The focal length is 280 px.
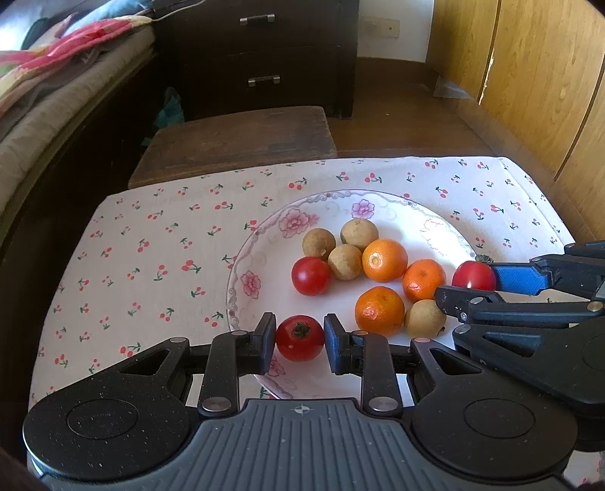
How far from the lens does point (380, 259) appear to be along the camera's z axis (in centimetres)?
19.1

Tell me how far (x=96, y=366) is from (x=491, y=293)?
27.5 centimetres

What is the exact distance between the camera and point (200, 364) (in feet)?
0.303

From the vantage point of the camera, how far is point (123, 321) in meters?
0.200

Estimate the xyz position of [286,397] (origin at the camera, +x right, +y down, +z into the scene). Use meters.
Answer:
(-0.008, 0.076, 0.139)

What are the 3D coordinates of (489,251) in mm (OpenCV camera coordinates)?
(179, -5, 227)

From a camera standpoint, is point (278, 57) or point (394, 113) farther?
point (394, 113)

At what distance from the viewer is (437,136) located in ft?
2.674

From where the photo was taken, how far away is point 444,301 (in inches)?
6.12

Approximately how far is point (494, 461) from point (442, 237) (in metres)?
0.199

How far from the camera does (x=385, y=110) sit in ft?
2.957

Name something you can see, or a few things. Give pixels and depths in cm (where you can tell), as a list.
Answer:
- low wooden stool (237, 142): 35.1 cm
- bed (56, 75)
- white cloth (151, 241): 25.5 cm
- flowered plate (260, 241): 21.2 cm
- dark drawer chest (272, 52): 63.8 cm

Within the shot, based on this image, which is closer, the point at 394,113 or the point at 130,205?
the point at 130,205

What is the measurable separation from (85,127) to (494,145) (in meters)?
1.097

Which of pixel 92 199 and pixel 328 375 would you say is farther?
pixel 92 199

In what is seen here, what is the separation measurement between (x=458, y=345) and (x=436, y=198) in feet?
0.704

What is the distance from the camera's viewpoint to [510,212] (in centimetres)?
25.4

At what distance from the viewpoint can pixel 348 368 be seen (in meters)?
0.101
